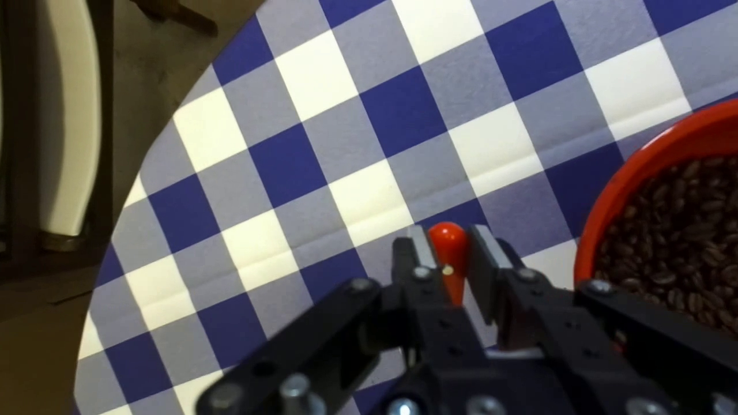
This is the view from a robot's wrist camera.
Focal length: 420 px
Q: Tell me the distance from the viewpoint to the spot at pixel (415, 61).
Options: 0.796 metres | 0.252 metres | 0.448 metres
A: 0.252 metres
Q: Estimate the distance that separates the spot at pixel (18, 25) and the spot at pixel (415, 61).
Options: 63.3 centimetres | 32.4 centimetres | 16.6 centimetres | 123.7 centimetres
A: 63.3 centimetres
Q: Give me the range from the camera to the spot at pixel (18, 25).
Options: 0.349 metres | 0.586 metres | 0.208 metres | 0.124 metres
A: 0.586 metres
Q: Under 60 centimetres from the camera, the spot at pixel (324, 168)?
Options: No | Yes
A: Yes
